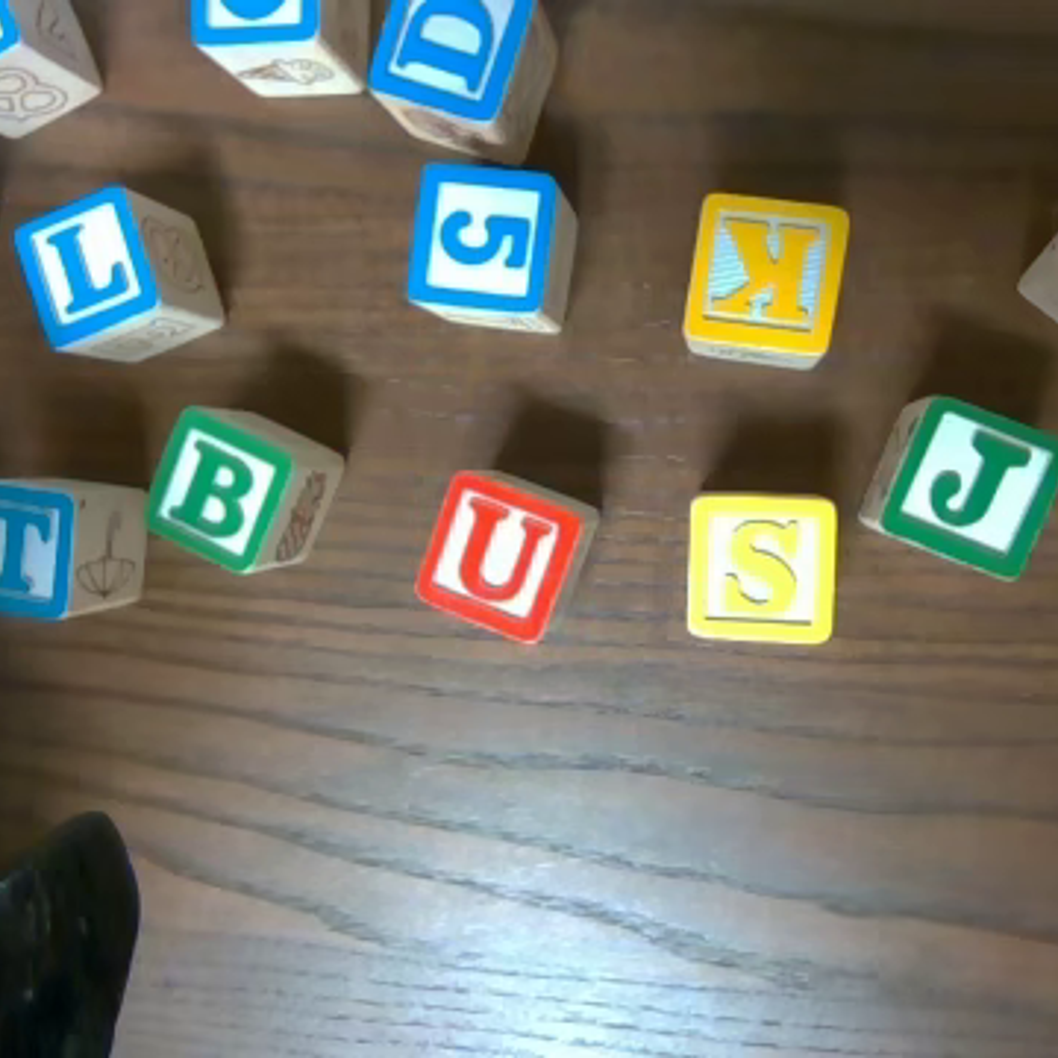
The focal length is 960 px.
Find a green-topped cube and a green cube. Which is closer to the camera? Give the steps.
Green-topped cube: pixel (248, 480), depth ≈ 21.4 cm
Green cube: pixel (965, 486), depth ≈ 19.1 cm
Compare the depths: 19.1 < 21.4
Answer: green cube
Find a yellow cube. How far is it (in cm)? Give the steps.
Pixel: (762, 539)
Opposite edges: (759, 643), (765, 496)
Size in the image = √((765 - 759)² + (643 - 496)²) = 147 px
Actual size ≈ 3.1 cm
Distance = focal length × actual size / size in the image = 960 × 3.1 / 147 = 20.2 cm
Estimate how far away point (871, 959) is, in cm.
23.0
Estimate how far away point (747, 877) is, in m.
0.23
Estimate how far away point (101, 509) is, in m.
0.23
